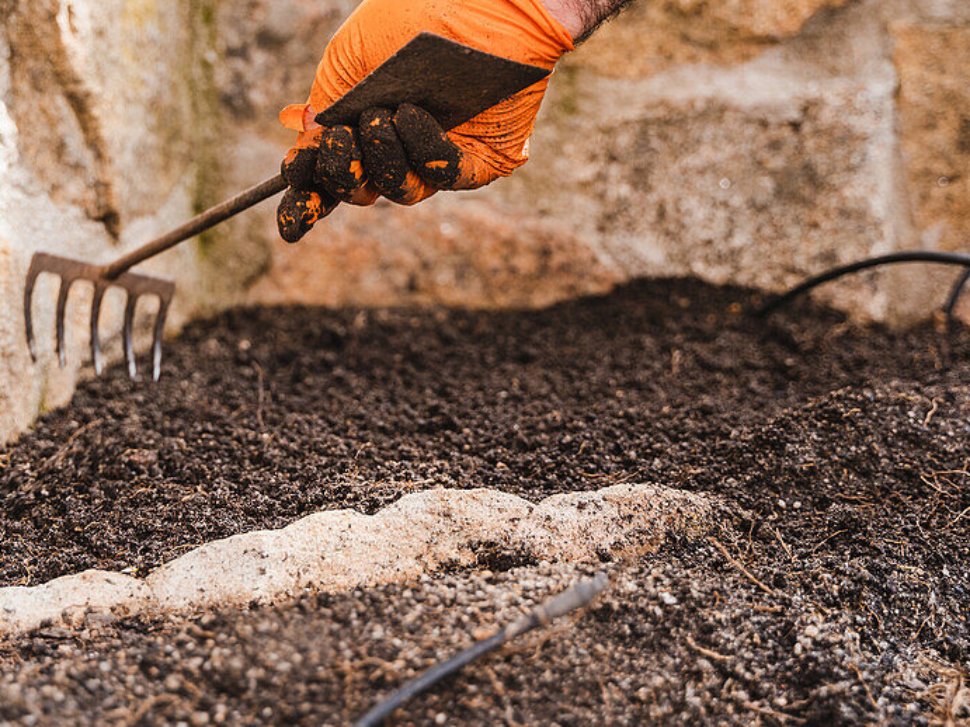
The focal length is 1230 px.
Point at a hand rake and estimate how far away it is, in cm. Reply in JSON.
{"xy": [390, 84], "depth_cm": 55.3}
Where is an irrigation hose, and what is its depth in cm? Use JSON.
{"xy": [929, 258], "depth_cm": 69.5}
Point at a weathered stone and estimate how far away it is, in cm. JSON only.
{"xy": [316, 557], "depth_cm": 49.4}
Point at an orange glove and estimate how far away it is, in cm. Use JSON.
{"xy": [407, 134], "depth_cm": 55.4}
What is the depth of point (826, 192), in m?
0.782
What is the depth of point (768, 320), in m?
0.784
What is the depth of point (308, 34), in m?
0.858
